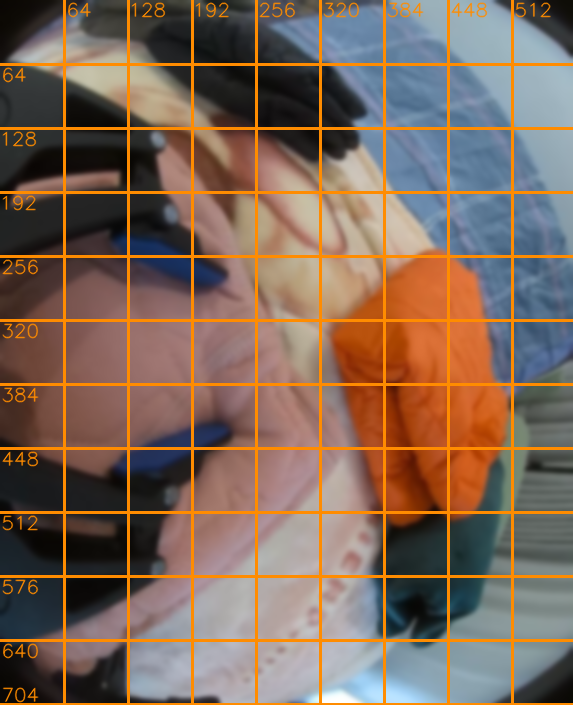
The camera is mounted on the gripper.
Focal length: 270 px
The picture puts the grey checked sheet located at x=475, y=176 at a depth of 53.8 cm.
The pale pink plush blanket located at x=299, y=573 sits 17.3 cm from the camera.
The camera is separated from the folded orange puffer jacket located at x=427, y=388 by 17.1 cm.
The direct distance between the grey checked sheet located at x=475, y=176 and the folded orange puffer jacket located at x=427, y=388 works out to 80.5 cm.
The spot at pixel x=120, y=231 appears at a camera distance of 6.1 cm.
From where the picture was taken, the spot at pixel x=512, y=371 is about 71.2 cm away.
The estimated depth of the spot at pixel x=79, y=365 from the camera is 7.6 cm.
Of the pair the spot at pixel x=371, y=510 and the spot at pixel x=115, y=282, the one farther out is the spot at pixel x=371, y=510.
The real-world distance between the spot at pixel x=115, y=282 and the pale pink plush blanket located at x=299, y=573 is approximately 24.3 cm.
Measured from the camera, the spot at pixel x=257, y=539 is 11.0 cm away.
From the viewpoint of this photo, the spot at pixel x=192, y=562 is 7.8 cm away.
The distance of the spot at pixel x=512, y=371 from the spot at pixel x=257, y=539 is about 99.2 cm.
